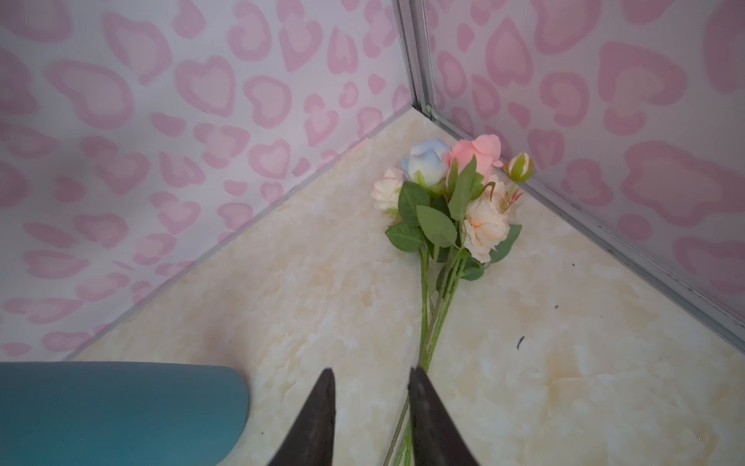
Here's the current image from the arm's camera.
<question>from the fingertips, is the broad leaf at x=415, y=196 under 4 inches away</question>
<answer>no</answer>
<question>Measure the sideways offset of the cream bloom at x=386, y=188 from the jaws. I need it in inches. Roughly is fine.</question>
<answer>1 inch to the right</answer>
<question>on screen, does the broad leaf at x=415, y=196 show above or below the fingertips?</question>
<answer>above</answer>
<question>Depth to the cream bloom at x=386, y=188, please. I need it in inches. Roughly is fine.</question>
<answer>14 inches</answer>
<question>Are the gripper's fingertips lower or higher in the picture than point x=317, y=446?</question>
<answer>higher</answer>
